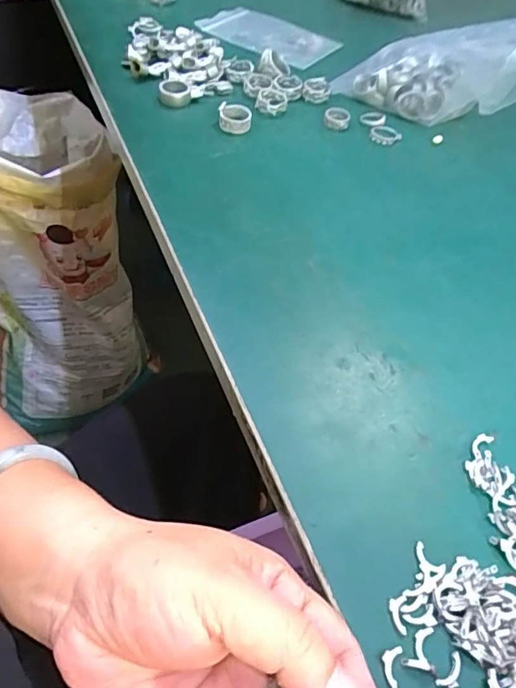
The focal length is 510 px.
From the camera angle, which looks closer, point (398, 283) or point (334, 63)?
point (398, 283)

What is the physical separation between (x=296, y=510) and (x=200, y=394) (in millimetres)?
334

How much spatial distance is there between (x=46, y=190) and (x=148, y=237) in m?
0.597

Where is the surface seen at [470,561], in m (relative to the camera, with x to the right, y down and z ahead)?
(0.087, 0.089, 0.211)

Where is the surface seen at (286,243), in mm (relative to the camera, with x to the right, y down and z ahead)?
(18, -63, 319)

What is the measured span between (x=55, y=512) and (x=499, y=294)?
0.899 ft

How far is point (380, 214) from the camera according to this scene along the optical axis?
13.95 inches

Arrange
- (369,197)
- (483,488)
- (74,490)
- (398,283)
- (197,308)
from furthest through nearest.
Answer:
(369,197) > (398,283) > (197,308) > (483,488) > (74,490)

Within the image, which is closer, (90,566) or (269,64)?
(90,566)

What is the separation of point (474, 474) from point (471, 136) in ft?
1.016

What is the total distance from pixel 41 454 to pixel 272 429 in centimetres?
10.8

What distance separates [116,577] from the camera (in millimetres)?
167

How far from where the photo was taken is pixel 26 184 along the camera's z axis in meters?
0.616

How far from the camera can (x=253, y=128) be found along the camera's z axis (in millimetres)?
393

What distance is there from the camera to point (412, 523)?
221 millimetres

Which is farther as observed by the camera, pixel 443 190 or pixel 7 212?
pixel 7 212

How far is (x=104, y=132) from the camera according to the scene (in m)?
0.711

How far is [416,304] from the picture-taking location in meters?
0.303

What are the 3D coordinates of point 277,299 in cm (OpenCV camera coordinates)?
(1.1, -2.5, 29.0)

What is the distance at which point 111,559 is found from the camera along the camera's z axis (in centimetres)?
17.1

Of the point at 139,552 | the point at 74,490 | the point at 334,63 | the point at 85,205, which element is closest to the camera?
the point at 139,552

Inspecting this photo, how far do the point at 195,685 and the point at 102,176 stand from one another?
25.19 inches

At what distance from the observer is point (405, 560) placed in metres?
0.210
